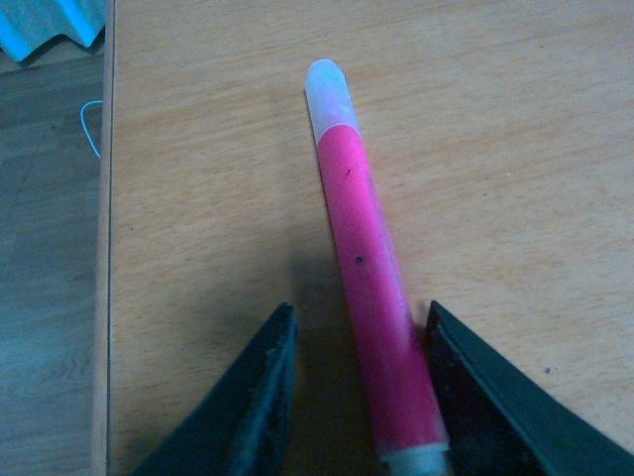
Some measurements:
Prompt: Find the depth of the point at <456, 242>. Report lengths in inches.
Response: Approximately 4.6 in.

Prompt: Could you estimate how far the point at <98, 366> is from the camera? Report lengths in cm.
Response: I'd estimate 11.0 cm.

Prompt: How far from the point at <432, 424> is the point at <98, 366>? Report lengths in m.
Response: 0.090 m or so.

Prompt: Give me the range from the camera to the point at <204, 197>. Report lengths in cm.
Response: Maybe 13.3 cm.

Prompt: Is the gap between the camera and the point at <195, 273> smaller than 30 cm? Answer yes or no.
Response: Yes.

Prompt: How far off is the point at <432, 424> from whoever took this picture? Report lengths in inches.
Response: It's roughly 3.2 in from the lens.

